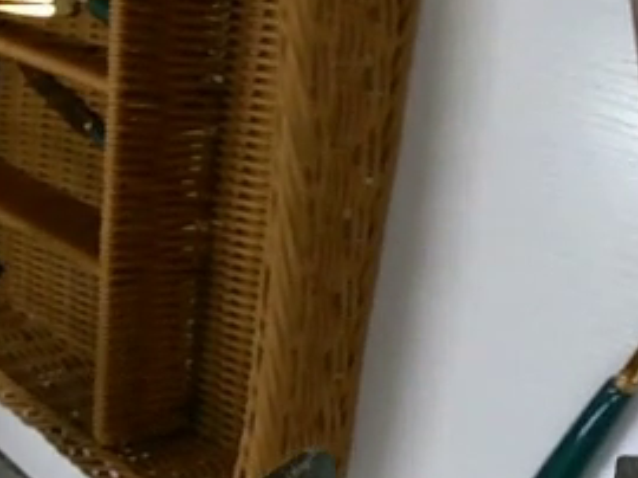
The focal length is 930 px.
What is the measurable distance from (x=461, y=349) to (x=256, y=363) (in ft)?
0.259

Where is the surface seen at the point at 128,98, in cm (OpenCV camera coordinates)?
(-8.0, -5.9, 43.6)

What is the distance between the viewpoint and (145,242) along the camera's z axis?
0.458m

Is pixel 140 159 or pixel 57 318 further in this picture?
pixel 57 318

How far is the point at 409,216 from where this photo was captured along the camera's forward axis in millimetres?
379

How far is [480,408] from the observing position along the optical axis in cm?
35.3

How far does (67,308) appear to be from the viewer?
600 millimetres

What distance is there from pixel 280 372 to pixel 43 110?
12.70 inches

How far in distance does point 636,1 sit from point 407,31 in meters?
0.101

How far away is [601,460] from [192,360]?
244 mm

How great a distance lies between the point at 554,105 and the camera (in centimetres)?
32.0

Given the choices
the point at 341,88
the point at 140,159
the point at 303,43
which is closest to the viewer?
the point at 303,43

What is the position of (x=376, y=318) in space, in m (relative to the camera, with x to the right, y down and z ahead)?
(0.025, 0.034, 0.398)

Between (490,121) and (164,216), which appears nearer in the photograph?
(490,121)

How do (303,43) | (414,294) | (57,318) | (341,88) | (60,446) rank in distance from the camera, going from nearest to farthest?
(303,43), (341,88), (414,294), (60,446), (57,318)

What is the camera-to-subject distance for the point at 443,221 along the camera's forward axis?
0.364m

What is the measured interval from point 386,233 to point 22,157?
1.074 ft

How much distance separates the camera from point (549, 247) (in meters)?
0.324

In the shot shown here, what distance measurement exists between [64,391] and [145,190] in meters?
0.150

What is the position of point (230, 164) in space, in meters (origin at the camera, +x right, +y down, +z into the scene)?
(-0.040, -0.034, 0.464)

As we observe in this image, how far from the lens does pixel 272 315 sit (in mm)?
350

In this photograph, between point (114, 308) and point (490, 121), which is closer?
point (490, 121)

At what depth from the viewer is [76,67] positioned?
0.464m
